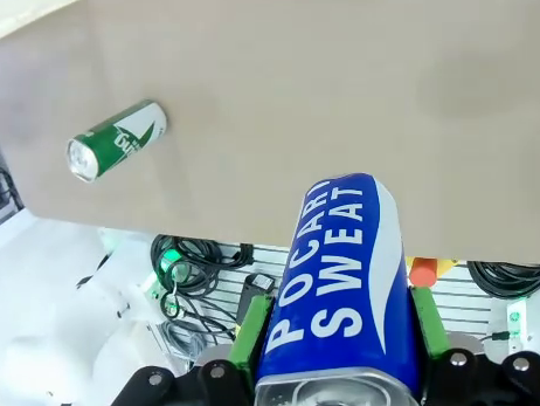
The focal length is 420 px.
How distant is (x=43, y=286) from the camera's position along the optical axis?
1.531m

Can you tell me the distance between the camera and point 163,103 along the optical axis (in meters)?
0.491

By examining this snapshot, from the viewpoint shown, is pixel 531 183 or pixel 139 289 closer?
pixel 531 183

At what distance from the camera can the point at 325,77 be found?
39.4cm

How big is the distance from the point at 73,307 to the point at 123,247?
16.4cm

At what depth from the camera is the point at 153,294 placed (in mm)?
773

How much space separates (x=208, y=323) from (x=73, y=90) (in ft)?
1.725

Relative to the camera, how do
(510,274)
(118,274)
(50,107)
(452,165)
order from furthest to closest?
(118,274) > (50,107) > (510,274) > (452,165)

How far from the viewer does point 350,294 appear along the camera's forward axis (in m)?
0.112

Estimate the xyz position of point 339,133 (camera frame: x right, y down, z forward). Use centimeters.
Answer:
(7.0, -7.0, 42.0)

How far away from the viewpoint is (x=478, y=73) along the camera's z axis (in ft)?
1.086

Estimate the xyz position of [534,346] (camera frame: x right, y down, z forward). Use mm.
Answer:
(342, 196, 460)

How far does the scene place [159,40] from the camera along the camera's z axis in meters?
0.446

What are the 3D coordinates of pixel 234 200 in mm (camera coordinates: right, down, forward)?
(-44, -3, 523)

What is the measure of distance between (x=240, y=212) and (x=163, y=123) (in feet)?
0.475

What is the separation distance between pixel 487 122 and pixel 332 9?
17.8 centimetres

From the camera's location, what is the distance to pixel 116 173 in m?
0.588

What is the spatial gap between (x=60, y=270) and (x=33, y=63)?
1.270 m

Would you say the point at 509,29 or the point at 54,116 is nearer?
the point at 509,29

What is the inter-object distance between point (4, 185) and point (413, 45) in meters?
2.890

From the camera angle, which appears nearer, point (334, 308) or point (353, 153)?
point (334, 308)

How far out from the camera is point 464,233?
41.8 cm

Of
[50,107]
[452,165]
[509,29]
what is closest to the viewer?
[509,29]
